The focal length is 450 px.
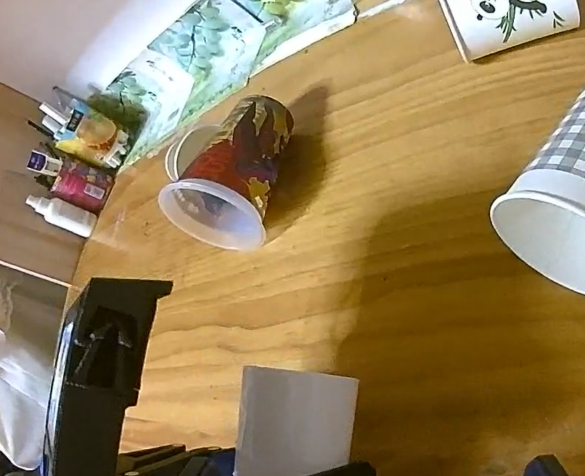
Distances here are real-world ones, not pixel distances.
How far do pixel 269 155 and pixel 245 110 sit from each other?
0.155 ft

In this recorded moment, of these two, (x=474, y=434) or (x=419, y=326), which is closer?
(x=474, y=434)

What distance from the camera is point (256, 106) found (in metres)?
0.363

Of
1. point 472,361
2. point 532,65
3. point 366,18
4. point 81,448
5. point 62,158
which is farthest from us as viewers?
point 62,158

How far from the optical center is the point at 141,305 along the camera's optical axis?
142 mm

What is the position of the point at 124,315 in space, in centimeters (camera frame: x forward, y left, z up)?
(13.8, 5.5, -2.2)

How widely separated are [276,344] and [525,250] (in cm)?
18.2

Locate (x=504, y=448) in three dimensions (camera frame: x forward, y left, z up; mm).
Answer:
(177, -98, -96)

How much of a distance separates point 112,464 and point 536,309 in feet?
0.644

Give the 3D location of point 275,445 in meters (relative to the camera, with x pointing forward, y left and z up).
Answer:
(0.186, 0.010, -0.091)

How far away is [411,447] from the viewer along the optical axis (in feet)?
0.686

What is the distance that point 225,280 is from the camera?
380 millimetres

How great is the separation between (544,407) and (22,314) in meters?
0.817

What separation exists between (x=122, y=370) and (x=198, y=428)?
0.231m

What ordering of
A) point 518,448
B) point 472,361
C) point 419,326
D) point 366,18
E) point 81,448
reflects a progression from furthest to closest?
1. point 366,18
2. point 419,326
3. point 472,361
4. point 518,448
5. point 81,448

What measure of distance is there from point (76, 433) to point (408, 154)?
25.6cm

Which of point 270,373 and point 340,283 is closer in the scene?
point 270,373

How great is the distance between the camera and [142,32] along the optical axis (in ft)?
1.907

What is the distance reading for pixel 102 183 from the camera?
28.88 inches

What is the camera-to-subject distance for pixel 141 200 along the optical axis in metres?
0.602

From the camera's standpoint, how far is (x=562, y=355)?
17.6cm

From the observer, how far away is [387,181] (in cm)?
29.9

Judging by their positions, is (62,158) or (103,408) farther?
(62,158)
